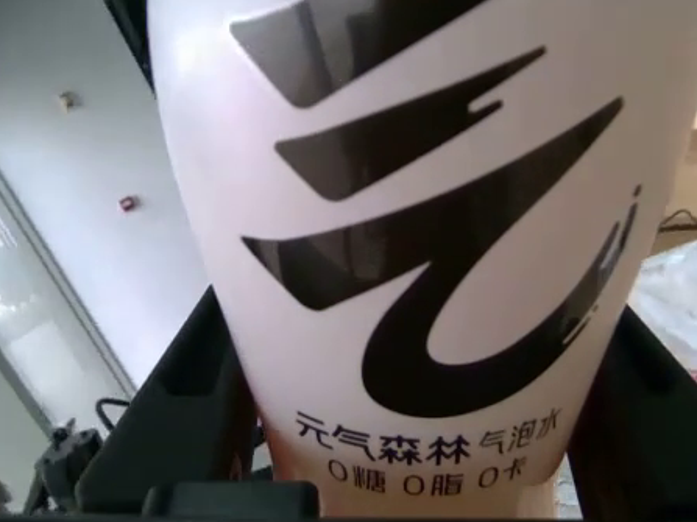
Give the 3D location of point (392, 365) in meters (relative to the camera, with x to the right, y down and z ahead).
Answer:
(0.006, 0.014, 0.065)

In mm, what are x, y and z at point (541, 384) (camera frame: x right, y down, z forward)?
(27, 17, 69)

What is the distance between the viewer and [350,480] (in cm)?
8.0

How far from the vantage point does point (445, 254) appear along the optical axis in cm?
5.6

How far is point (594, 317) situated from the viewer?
0.066 m

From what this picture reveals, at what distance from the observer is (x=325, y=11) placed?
0.046 m

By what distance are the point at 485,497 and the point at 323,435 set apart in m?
0.028

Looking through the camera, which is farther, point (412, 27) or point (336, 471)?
point (336, 471)

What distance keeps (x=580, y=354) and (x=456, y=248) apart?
0.028 m

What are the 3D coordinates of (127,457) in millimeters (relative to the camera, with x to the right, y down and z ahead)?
(-30, 27, 70)

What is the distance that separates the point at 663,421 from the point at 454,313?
39 mm

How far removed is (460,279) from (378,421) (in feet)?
0.083

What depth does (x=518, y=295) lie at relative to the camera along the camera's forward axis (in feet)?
0.196

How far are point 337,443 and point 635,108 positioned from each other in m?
0.058

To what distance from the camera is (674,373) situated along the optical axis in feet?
0.265

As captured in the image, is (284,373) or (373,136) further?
(284,373)

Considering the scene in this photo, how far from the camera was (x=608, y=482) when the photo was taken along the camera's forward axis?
77mm

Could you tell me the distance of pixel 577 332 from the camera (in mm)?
66

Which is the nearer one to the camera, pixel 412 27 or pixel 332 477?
pixel 412 27

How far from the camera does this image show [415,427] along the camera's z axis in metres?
0.070

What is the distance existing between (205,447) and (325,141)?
4.7 cm
